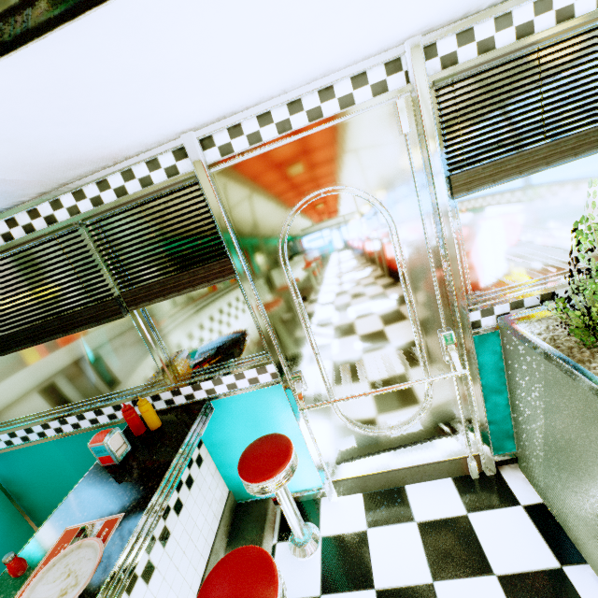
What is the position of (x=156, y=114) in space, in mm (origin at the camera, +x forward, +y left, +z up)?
(1257, 599, 776)

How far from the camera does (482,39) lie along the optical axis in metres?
1.38

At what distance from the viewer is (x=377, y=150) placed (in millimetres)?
1548

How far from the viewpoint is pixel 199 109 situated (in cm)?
136

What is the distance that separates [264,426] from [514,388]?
1.66 metres

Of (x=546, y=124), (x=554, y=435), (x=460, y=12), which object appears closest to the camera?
(x=460, y=12)

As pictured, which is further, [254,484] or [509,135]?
[254,484]

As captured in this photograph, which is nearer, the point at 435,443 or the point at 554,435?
the point at 554,435

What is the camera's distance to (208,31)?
857 mm

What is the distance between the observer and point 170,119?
135cm

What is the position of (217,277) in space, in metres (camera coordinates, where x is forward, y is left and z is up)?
(1.79, 0.49, 0.13)

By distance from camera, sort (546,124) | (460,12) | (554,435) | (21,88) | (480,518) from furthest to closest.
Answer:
(480,518) > (554,435) > (546,124) > (460,12) > (21,88)

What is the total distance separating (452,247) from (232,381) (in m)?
1.63

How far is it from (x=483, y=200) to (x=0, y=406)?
373cm

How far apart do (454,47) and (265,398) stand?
7.34 ft

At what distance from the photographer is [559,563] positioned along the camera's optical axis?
160 centimetres

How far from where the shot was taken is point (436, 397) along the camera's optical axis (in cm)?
200

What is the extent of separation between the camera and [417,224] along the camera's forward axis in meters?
1.65

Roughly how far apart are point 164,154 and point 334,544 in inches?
106

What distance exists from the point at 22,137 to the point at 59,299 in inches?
50.4

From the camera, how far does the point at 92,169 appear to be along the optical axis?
1641 millimetres

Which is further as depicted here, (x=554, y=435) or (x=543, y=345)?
(x=554, y=435)

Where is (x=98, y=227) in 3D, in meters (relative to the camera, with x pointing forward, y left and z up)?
(1.75, 1.17, 0.42)
